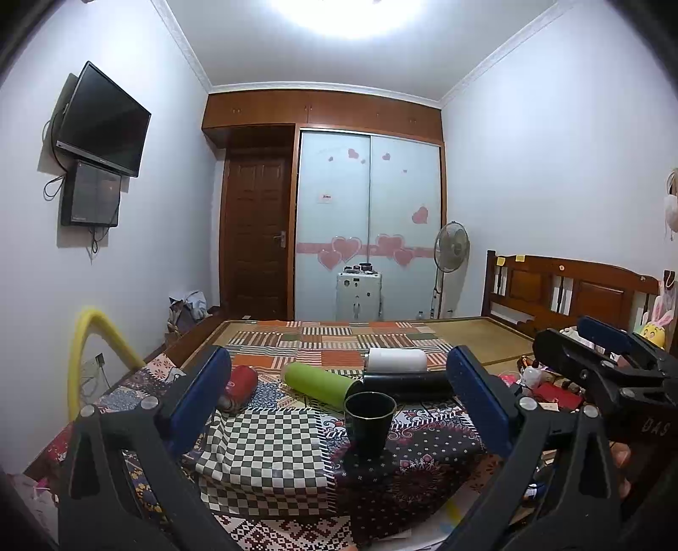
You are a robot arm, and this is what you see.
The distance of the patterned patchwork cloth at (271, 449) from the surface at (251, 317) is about 2.88 m.
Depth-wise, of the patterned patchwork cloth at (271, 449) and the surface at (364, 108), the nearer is the patterned patchwork cloth at (271, 449).
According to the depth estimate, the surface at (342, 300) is 2.15 m from the camera.
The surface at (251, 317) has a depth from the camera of 3.02 m.
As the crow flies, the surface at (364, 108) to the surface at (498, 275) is 2.06 m.
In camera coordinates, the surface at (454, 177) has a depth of 2.32 m.
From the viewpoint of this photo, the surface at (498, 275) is 1.68 m away.
